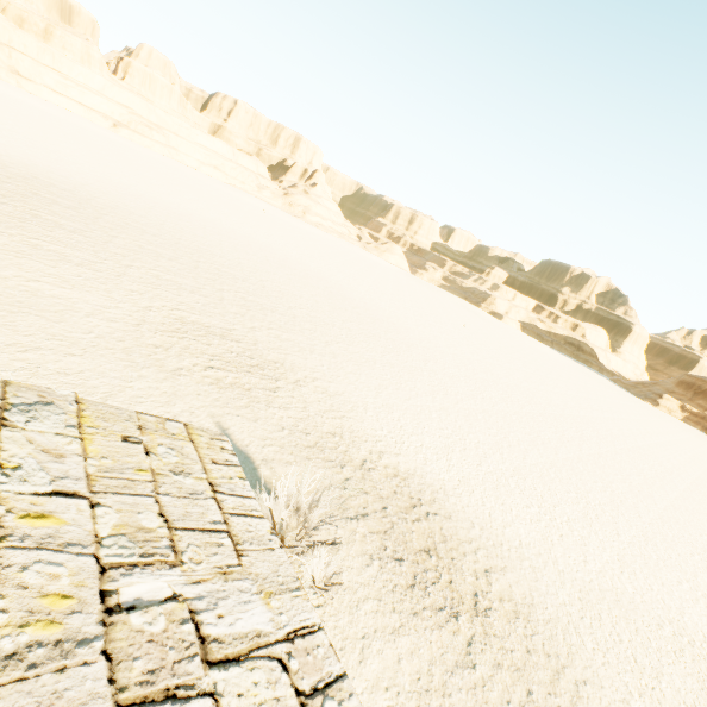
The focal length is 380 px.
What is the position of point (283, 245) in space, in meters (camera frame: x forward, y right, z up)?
(39.60, -7.26, 11.17)

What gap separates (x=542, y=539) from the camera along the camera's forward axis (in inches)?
404

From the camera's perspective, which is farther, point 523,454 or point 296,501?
point 523,454

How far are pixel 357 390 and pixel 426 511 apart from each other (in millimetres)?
5469

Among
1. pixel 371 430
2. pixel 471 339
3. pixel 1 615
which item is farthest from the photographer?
pixel 471 339

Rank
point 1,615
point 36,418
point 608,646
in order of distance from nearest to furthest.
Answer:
point 1,615
point 36,418
point 608,646

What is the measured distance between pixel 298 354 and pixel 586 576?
35.2 feet

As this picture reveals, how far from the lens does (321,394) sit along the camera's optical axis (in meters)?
12.0

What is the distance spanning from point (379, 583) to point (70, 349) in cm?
798

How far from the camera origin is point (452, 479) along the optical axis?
11.0 m

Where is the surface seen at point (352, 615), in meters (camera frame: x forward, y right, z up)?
(5.68, -0.01, -3.95)

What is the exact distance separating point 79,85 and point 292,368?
88544 millimetres

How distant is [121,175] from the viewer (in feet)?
107

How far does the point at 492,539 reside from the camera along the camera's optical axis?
361 inches

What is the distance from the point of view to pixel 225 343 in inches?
478

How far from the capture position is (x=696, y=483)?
26665 mm

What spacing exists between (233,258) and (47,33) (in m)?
89.6

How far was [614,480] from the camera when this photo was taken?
60.2 ft

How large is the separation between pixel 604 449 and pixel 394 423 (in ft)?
58.0

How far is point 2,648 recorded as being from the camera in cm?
98

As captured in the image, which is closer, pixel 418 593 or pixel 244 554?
pixel 244 554

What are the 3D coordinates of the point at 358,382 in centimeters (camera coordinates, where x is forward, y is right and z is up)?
(1444, 19, -111)

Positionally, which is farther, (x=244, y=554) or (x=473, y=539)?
(x=473, y=539)
